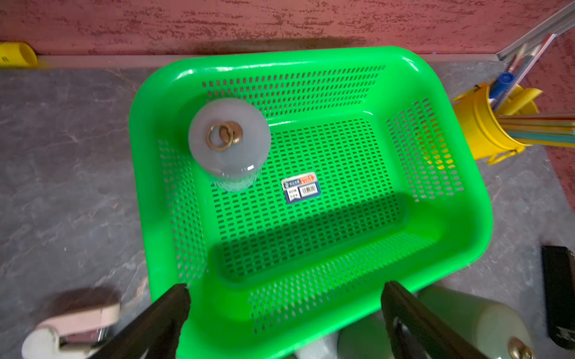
[request] Determine whether the label is within 3.6 inches of the end-effector fingertips.
A. No
B. Yes
[reply] A
